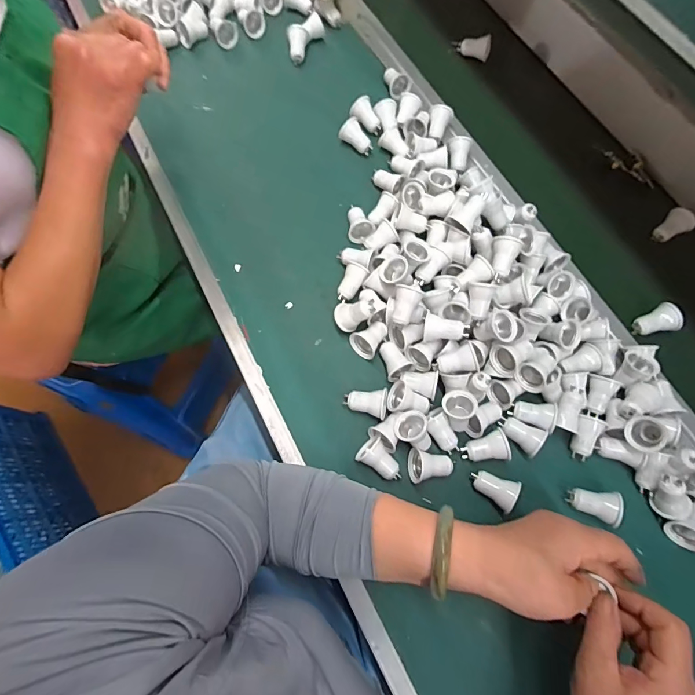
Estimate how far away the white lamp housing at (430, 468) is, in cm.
40.2
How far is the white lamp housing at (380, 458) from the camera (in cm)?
40.3
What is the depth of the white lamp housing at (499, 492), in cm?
39.7
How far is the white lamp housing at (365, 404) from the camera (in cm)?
42.5
